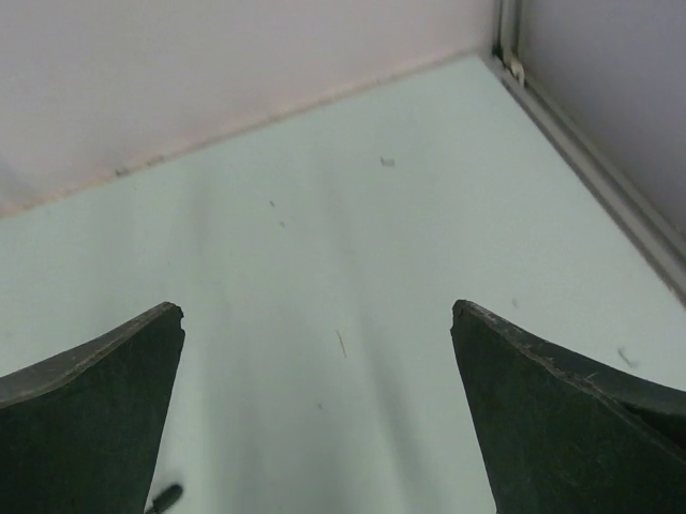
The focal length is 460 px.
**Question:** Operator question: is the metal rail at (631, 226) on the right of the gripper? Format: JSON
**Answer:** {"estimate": true}

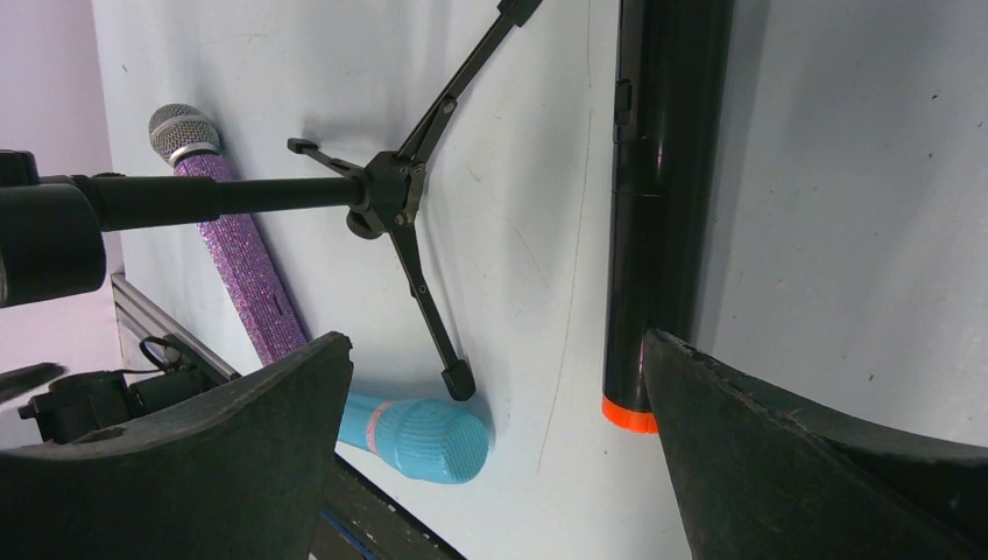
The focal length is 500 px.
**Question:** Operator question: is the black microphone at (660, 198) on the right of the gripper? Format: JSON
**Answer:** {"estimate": true}

